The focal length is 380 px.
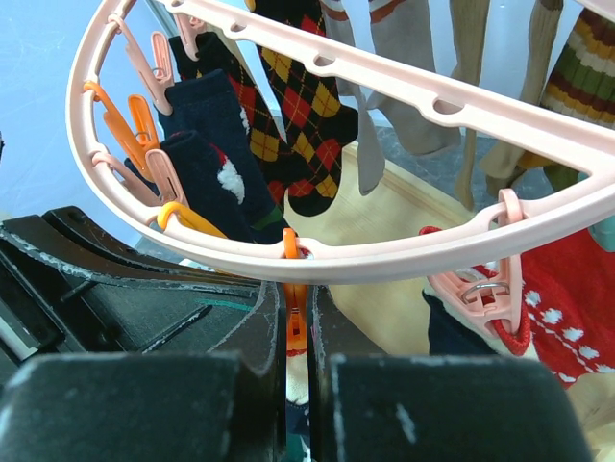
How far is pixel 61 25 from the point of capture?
2.011 feet

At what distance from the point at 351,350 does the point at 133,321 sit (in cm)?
11.8

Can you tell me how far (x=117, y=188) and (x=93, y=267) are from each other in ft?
0.115

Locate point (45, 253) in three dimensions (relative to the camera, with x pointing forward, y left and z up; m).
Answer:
(0.142, 0.099, -0.008)

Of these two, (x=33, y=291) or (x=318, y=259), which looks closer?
(x=318, y=259)

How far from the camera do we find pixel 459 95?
0.421 feet

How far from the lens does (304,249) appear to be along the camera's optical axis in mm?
128

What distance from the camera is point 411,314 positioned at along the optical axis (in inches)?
19.39

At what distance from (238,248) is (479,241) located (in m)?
0.078

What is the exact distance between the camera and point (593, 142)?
10.4cm

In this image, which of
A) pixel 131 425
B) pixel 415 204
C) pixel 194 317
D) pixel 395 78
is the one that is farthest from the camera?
pixel 415 204

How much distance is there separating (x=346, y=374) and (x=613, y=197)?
0.105 metres

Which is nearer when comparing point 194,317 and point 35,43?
point 194,317

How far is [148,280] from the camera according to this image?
15.3 centimetres

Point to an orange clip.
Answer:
(294, 313)

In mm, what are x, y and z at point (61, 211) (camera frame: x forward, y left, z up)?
(169, 110, 9)

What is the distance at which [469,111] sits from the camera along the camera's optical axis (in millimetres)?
127

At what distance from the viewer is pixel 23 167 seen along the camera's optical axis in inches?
24.19
